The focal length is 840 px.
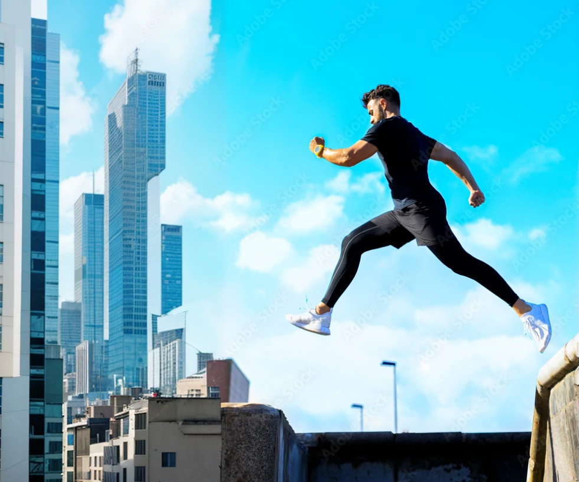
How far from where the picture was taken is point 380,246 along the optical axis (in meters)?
5.81

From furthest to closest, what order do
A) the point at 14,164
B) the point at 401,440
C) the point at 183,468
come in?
the point at 14,164 → the point at 183,468 → the point at 401,440

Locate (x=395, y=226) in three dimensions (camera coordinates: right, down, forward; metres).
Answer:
(0.72, -0.10, 5.69)

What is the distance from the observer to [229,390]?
992 centimetres

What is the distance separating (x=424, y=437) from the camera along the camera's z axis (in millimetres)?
7164

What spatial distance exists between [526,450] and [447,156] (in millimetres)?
2806

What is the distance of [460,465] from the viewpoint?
7.22 meters

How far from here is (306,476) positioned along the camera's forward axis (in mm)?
7140

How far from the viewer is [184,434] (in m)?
19.3

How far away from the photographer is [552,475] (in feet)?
18.2

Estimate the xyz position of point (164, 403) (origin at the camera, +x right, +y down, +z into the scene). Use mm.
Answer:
(-7939, 10343, 53413)

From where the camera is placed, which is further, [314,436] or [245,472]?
[314,436]

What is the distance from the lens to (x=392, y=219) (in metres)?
5.72

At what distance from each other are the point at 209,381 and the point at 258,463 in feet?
23.4

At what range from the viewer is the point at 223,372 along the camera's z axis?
32.3 ft

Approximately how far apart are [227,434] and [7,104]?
61537 millimetres

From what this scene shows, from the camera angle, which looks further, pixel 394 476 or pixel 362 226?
pixel 394 476

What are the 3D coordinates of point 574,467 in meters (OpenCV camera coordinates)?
(1.72, 1.37, 5.14)

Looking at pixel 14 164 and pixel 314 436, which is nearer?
pixel 314 436

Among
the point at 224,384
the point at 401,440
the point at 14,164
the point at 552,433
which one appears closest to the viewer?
the point at 552,433

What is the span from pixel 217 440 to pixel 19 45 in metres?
76.2

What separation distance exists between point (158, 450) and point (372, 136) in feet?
249

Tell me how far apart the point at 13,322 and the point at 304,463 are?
56.9 metres
